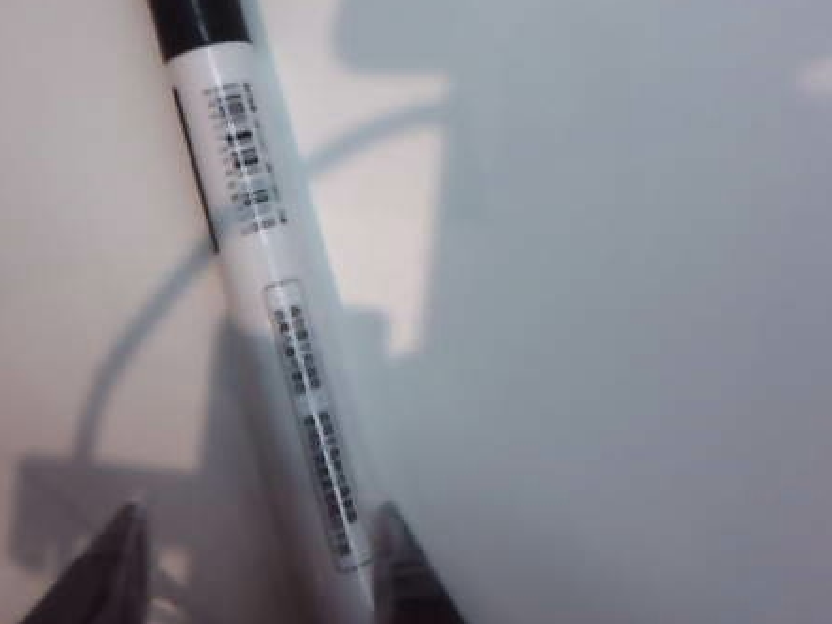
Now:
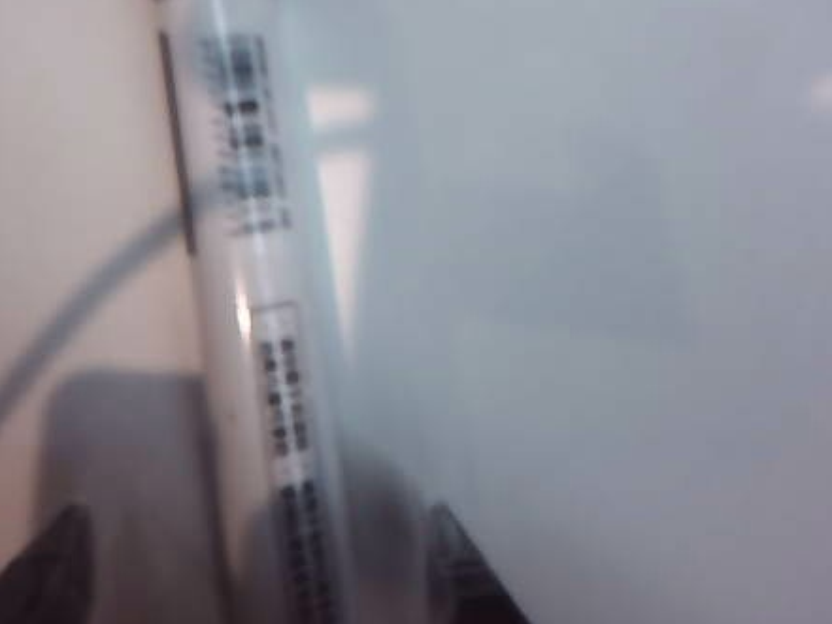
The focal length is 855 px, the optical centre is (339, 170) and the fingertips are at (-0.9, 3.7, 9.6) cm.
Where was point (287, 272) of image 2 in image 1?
[289, 256]
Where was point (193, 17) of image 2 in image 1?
[195, 75]
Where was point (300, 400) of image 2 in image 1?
[310, 351]
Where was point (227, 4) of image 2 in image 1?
[219, 62]
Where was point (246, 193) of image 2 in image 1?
[250, 200]
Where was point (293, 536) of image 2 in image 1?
[317, 453]
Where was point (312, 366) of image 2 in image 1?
[317, 326]
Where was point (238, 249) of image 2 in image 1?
[250, 242]
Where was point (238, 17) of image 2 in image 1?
[228, 71]
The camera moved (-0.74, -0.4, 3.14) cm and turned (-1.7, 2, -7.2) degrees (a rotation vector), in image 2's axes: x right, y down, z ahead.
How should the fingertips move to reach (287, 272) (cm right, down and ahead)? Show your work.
Match in image 1: (289, 256)
Lens distortion: small
With the camera's turn undone = (289, 256) rotated by (1.7, -2, 7.2) degrees = (250, 222)
Shift in y = 222 - 272 = -50 px
Pixels from centre = 222 - 170 = 52 px
Depth = (focal length * move down - pixels from centre * move ahead) / shift = (855 * (-0.4) - 52 * 3.14) / (-50) = (-342 - 163.28) / (-50) = -505.28 / (-50) = 10.1 cm
Right of the camera = (x - centre x) * depth / focal length = (287 - 339) * 10.1 / 855 = -0.6 cm
Down from the camera = (y - centre y) * depth / focal length = (272 - 170) * 10.1 / 855 = 1.2 cm
Offset = (right, down, depth) - fingertips = (-0.6, 1.2, 10.1) - (-0.9, 3.7, 9.6) = (0.3, -2.5, 0.5) cm
Between the fingers? no
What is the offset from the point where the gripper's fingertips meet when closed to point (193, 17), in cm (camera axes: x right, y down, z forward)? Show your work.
Match in image 1: (195, 75)
Lens distortion: small, but the shift is too small to rely on once the turn is undone
Depth ≈ 9.9 cm
Right of the camera = (x - centre x) * depth / focal length = (193 - 339) * 9.9 / 855 = -1.7 cm
Down from the camera = (y - centre y) * depth / focal length = (17 - 170) * 9.9 / 855 = -1.8 cm
Offset = (right, down, depth) - fingertips = (-1.7, -1.8, 9.9) - (-0.9, 3.7, 9.6) = (-0.8, -5.5, 0.3) cm
Between the fingers? no
